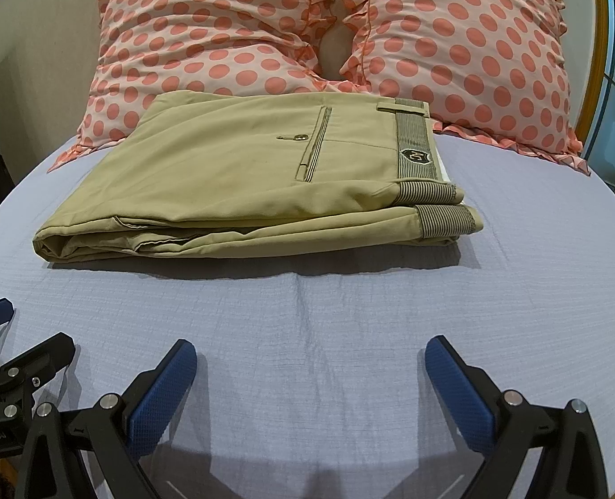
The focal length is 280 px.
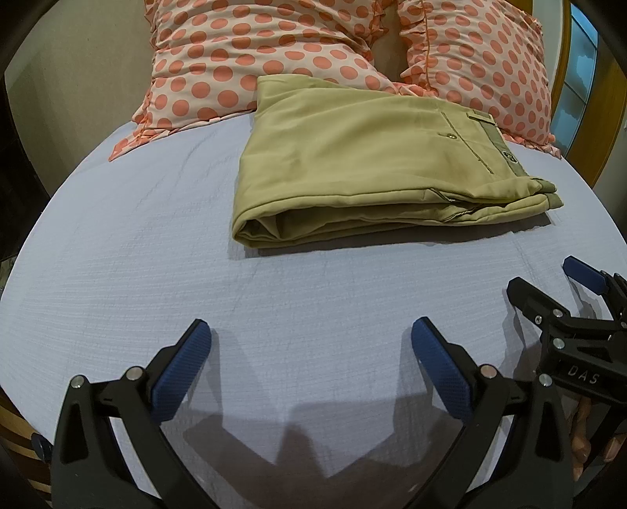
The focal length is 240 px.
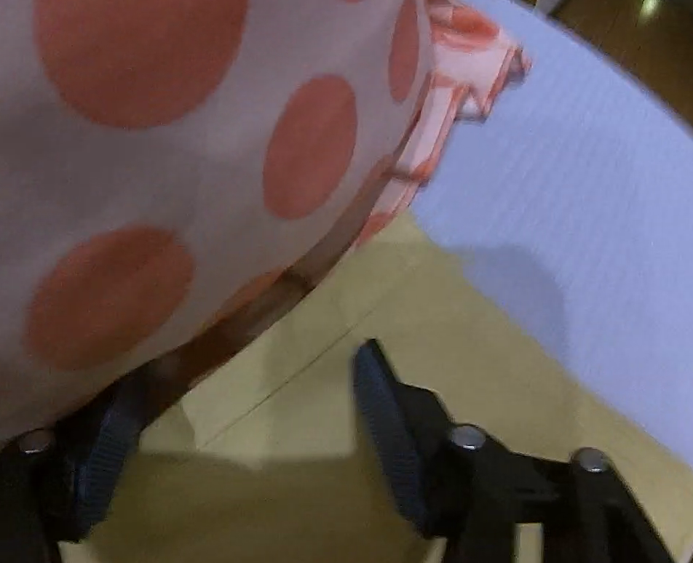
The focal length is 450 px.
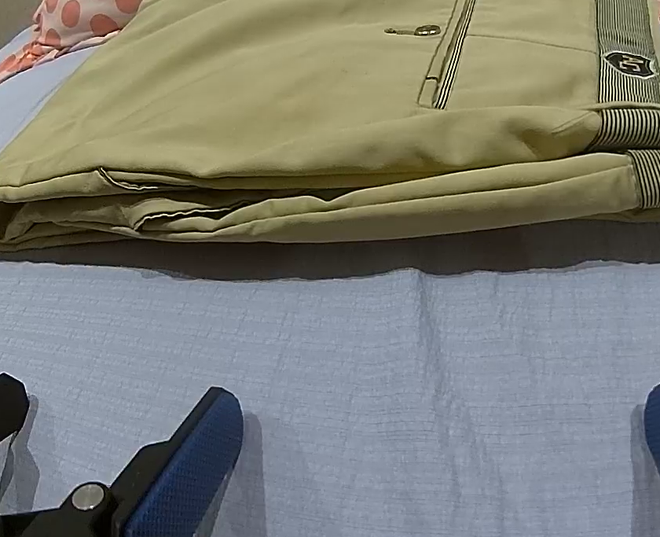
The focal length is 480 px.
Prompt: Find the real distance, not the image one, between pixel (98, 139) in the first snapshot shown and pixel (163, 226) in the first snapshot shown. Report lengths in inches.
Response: roughly 13.8 inches

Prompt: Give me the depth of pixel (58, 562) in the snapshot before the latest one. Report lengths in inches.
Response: roughly 1.8 inches

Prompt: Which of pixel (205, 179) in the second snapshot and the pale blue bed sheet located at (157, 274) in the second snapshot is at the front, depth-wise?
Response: the pale blue bed sheet located at (157, 274) in the second snapshot

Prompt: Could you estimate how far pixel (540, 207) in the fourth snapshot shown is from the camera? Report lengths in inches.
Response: roughly 4.6 inches

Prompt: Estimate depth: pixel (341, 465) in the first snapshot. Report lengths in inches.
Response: roughly 3.0 inches

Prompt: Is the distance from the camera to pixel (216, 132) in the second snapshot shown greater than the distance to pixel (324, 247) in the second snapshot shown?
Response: yes

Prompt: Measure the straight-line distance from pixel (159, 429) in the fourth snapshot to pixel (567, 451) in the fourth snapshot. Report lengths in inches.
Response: roughly 4.1 inches

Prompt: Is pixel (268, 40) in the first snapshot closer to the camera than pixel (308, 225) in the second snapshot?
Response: no

